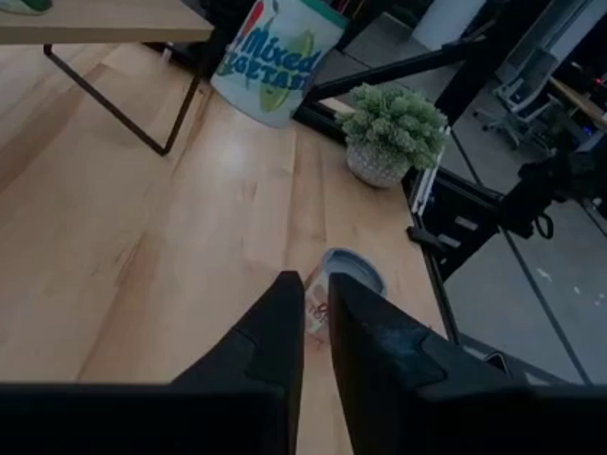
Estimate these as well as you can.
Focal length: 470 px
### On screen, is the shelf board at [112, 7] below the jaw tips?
No.

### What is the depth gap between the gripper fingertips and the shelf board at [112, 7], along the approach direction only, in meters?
Roughly 0.281 m.

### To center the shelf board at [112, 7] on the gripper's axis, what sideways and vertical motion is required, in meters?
0.135 m left, then 0.082 m up.

